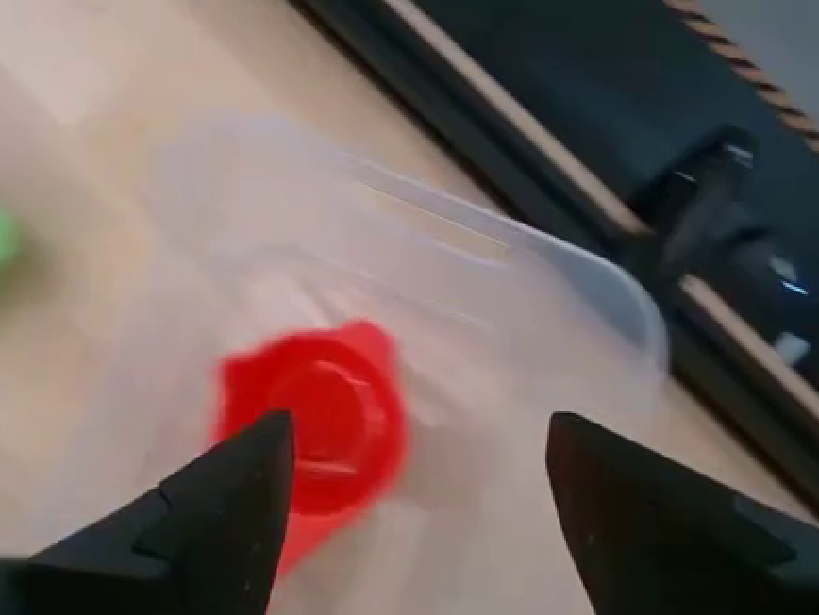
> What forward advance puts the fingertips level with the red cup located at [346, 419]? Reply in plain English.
2.7 inches along the approach axis.
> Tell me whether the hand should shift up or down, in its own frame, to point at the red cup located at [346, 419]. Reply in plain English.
Move down.
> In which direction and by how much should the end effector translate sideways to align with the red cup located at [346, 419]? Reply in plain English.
Approximately 0.6 inches to the left.
